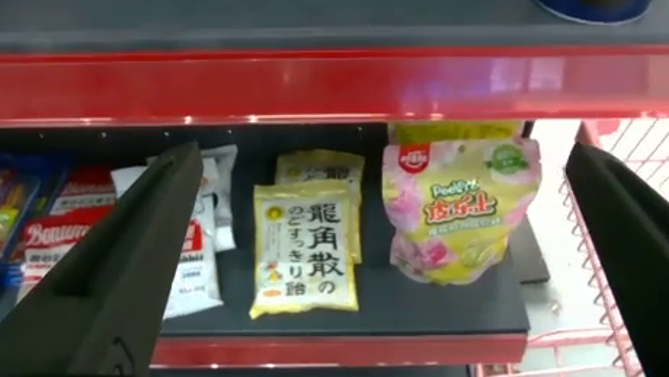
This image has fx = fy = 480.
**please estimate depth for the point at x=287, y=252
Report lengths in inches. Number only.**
24.6

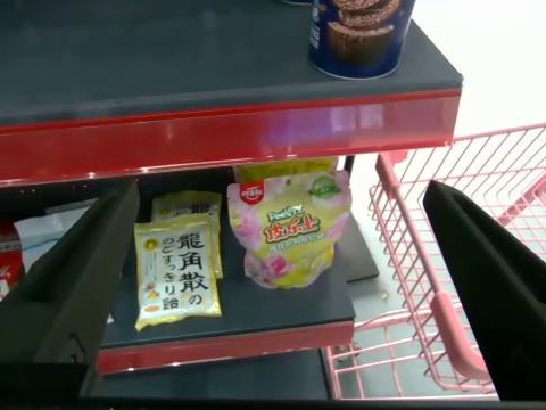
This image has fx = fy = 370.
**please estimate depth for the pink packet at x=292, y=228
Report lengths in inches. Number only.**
21.2

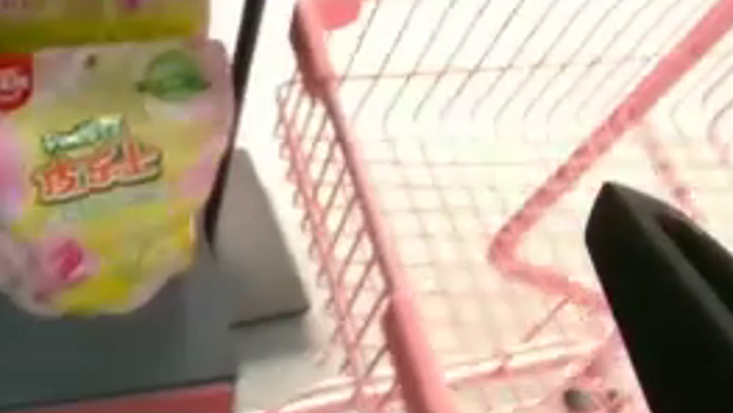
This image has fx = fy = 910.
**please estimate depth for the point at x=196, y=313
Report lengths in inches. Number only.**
26.2

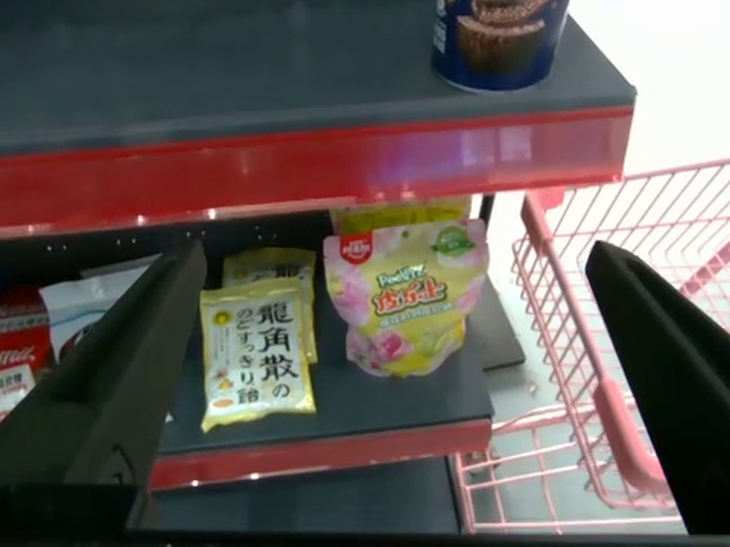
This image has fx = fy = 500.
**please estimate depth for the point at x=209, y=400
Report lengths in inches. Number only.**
22.8

